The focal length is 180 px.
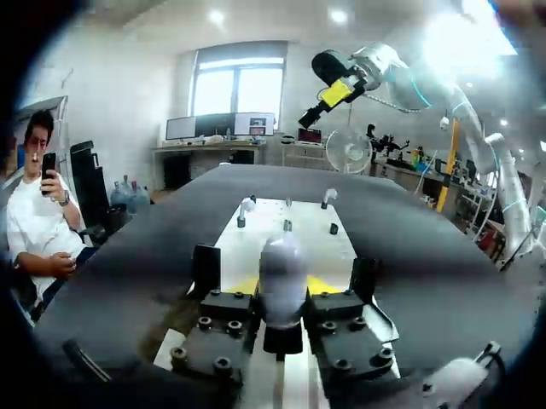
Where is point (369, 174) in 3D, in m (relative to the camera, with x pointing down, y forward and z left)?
(-0.368, 1.739, -0.952)

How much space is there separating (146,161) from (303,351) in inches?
115.70

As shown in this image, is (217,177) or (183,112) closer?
(217,177)

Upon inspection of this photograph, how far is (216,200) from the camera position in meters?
0.324

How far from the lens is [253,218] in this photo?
0.253 meters

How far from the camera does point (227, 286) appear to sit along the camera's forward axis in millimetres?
136

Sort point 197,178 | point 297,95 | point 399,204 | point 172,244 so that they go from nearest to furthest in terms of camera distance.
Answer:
point 172,244 < point 399,204 < point 197,178 < point 297,95

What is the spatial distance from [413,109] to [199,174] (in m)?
3.110

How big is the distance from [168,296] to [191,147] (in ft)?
7.675

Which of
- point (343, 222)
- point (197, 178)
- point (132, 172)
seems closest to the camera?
point (343, 222)

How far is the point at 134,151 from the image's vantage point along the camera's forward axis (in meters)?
1.771

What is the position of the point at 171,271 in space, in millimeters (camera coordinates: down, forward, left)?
(64, 150, 111)

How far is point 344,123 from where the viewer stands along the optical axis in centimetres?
244.7

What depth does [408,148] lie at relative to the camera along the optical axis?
7.743ft

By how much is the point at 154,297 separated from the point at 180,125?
9.721 ft

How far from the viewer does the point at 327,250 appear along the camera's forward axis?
0.631 ft

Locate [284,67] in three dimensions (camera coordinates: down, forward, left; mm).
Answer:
(-2215, 2186, -54)

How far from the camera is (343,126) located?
97.08 inches

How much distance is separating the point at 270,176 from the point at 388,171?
4.368 feet

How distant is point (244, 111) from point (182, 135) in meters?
1.076

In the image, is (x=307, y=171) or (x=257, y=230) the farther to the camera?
(x=307, y=171)

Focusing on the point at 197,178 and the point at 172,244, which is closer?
the point at 172,244

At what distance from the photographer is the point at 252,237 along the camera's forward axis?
20.9 cm
